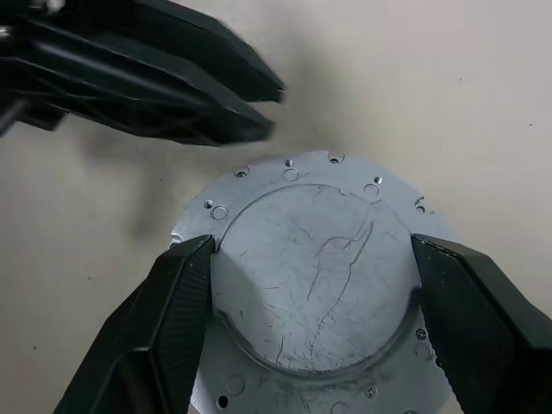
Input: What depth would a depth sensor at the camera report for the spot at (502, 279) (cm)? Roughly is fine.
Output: 7 cm
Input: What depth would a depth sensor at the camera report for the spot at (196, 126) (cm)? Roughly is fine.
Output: 10 cm
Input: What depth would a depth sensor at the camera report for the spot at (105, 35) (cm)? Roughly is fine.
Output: 8 cm
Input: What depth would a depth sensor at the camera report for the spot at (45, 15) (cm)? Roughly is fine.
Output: 8 cm
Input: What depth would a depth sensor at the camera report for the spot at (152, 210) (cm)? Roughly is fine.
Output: 14 cm
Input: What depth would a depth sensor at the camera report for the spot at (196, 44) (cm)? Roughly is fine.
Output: 10 cm
